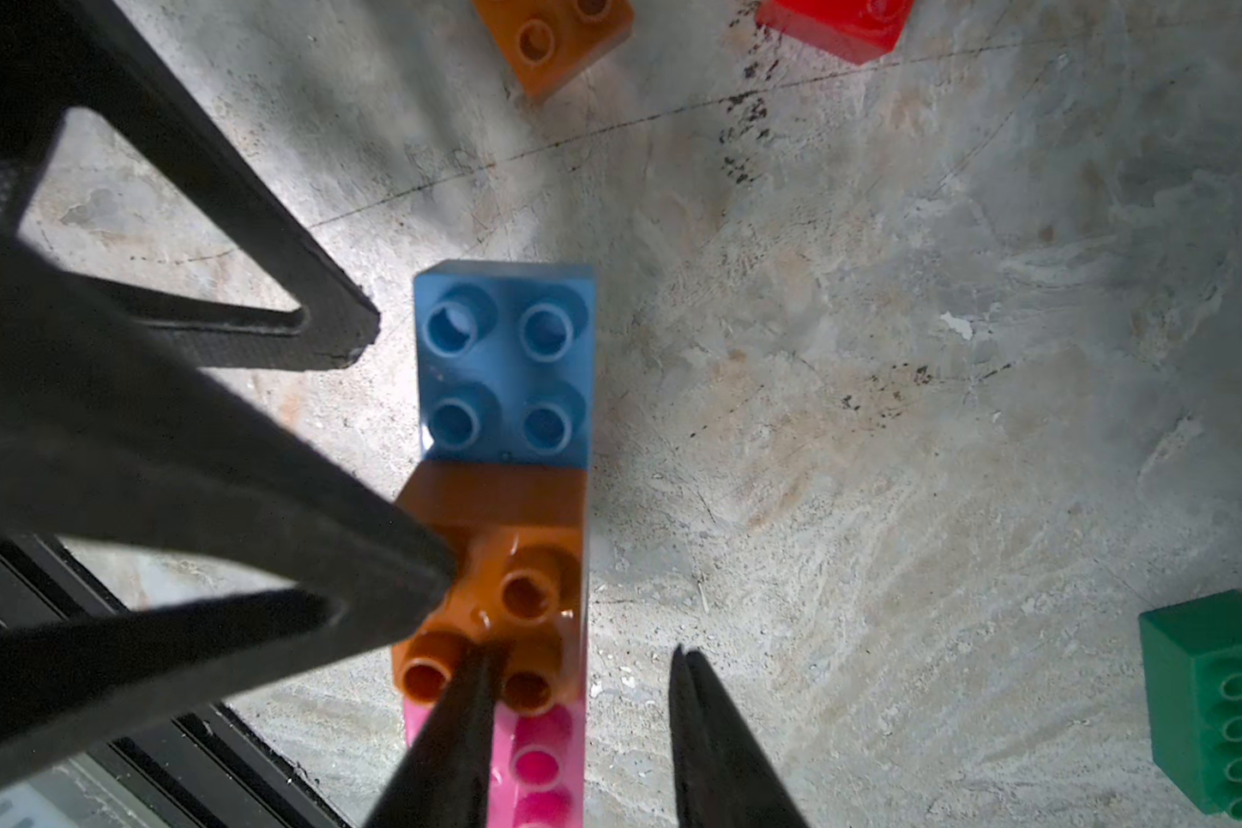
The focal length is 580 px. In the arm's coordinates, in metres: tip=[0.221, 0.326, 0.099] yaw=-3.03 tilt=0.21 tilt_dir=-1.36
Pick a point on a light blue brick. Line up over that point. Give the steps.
Light blue brick: at (503, 362)
Where the gripper would land: (567, 685)
Error right in the image ≈ -0.012 m
Error up in the image ≈ 0.048 m
Image right, in the arm's axes = (cos(yaw), sin(yaw)) = (cos(-3.03), sin(-3.03)) = (-0.994, -0.111)
Image up, in the arm's axes = (-sin(yaw), cos(yaw)) = (0.111, -0.994)
Move = error right * image right + error up * image up = -0.012 * (-0.994, -0.111) + 0.048 * (0.111, -0.994) = (0.017, -0.046) m
New position = tip + move = (0.221, 0.326) + (0.017, -0.046) = (0.238, 0.280) m
Distance to move = sqrt(0.017^2 + (-0.046)^2) = 0.049 m
Lined up to begin with (within 0.02 m)? 0.049 >= 0.02, so no
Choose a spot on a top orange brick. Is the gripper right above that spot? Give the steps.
Top orange brick: at (515, 549)
Where the gripper would land: (567, 685)
Error right in the image ≈ -0.008 m
Error up in the image ≈ 0.025 m
Image right, in the arm's axes = (cos(yaw), sin(yaw)) = (cos(-3.03), sin(-3.03)) = (-0.994, -0.111)
Image up, in the arm's axes = (-sin(yaw), cos(yaw)) = (0.111, -0.994)
Move = error right * image right + error up * image up = -0.008 * (-0.994, -0.111) + 0.025 * (0.111, -0.994) = (0.011, -0.024) m
New position = tip + move = (0.221, 0.326) + (0.011, -0.024) = (0.232, 0.302) m
Distance to move = sqrt(0.011^2 + (-0.024)^2) = 0.026 m
Lined up (within 0.02 m)? 0.026 >= 0.02, so no
